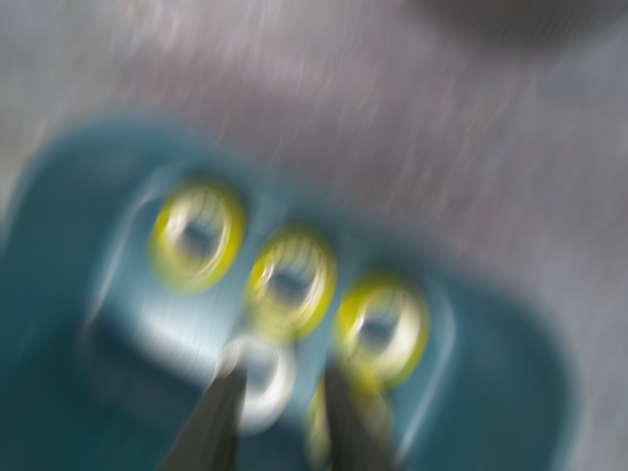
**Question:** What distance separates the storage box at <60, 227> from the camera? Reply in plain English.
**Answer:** Measured from the camera, the storage box at <60, 227> is 5.0 in away.

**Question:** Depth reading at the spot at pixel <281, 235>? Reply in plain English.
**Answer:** From the lens, the spot at pixel <281, 235> is about 6.8 in away.

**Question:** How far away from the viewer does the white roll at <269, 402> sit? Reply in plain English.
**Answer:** The z-distance from the camera to the white roll at <269, 402> is 6.4 in.

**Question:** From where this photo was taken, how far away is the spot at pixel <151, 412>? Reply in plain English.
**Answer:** The z-distance from the camera to the spot at pixel <151, 412> is 6.6 in.

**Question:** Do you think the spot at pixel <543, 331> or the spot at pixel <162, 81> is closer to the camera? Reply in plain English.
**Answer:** Of the spot at pixel <162, 81> and the spot at pixel <543, 331>, the one nearer the lens is the spot at pixel <543, 331>.

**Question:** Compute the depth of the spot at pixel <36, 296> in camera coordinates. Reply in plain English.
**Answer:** The range from the camera to the spot at pixel <36, 296> is 5.0 in.

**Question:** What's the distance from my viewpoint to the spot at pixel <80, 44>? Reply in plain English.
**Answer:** From the viewpoint of this photo, the spot at pixel <80, 44> is 6.2 in away.

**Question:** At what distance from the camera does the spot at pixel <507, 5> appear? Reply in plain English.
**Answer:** Along the camera's viewing axis, the spot at pixel <507, 5> is 7.0 in out.

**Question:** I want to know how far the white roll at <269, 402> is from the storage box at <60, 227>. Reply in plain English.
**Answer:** The 3D distance between the white roll at <269, 402> and the storage box at <60, 227> comes to 5.6 in.

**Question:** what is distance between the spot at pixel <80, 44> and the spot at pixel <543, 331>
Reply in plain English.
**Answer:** In the real scene, the spot at pixel <80, 44> and the spot at pixel <543, 331> are separated by 11.2 in, point to point.

